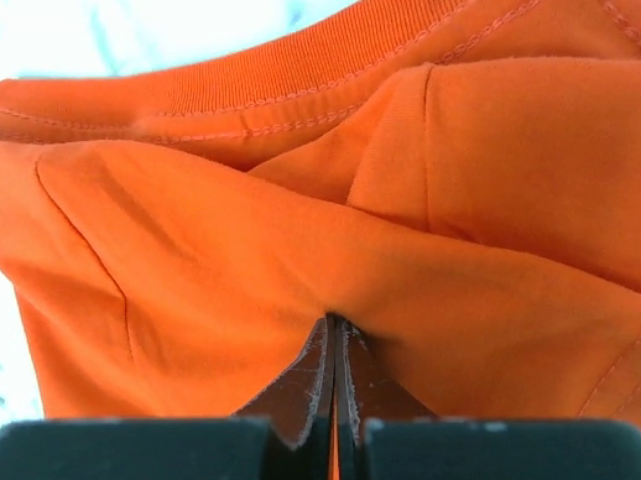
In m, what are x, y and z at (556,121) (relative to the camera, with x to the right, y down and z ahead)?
(0.053, -0.027, 0.108)

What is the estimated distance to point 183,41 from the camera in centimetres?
16.5

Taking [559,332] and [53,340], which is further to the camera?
[53,340]

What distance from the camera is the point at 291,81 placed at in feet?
0.48

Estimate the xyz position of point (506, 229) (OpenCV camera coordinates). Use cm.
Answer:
(4.7, -0.3, 11.9)

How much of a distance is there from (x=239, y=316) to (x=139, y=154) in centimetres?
6.3

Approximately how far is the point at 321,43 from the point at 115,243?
0.10 m

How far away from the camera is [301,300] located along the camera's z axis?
14.2 cm

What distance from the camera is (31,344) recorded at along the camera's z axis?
8.25 inches

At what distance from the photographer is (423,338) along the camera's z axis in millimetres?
127

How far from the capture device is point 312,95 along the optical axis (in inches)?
5.69

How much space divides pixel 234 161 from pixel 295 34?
0.143ft

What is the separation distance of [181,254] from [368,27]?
3.59 inches

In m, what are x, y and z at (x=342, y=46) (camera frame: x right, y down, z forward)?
(0.006, -0.055, 0.139)

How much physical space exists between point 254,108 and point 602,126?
0.10 meters

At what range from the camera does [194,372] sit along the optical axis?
16.8 centimetres

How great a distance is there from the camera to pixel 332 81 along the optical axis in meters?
0.14

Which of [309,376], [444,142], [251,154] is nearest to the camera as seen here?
[309,376]

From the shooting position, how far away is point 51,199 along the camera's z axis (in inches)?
7.08

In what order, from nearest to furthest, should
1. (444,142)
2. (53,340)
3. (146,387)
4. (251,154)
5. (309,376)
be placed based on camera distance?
(309,376) < (444,142) < (251,154) < (146,387) < (53,340)

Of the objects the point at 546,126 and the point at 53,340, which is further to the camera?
the point at 53,340

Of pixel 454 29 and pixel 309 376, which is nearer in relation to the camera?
pixel 309 376

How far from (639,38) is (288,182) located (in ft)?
0.31
